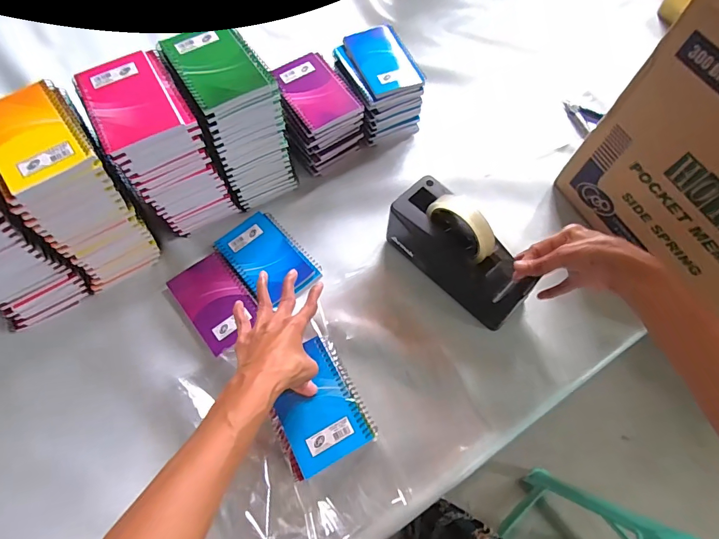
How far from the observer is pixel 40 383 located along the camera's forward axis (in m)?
0.514

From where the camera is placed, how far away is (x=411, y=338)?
0.531m

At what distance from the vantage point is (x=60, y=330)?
1.769 feet

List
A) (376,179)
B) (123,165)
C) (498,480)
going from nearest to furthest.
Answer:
1. (123,165)
2. (376,179)
3. (498,480)

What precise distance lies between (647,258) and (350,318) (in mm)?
334

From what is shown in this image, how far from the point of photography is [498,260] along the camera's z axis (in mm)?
514

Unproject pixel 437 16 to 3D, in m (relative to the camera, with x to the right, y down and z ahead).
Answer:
(0.157, -0.506, 0.814)

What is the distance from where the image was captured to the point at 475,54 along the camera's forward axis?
78.0 centimetres

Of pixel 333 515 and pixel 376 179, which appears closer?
pixel 333 515

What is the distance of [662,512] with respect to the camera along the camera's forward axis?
1239 millimetres

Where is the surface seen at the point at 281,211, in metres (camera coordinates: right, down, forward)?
(-0.120, -0.088, 0.620)

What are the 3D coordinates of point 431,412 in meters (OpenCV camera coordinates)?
(0.088, 0.175, 0.496)

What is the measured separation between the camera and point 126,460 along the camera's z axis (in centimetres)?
49.9

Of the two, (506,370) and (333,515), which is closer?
(333,515)

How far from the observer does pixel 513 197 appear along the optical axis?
2.122ft

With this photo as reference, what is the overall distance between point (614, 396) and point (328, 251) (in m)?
1.243

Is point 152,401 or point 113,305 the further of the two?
point 113,305

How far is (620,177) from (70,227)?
673 mm

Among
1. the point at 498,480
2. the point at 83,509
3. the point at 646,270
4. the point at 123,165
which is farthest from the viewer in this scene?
the point at 498,480

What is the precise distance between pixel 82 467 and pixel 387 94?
2.091ft

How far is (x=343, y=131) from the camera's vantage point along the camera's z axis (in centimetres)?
61.3

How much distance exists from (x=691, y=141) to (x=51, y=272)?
75.3cm

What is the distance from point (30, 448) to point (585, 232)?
2.274 feet
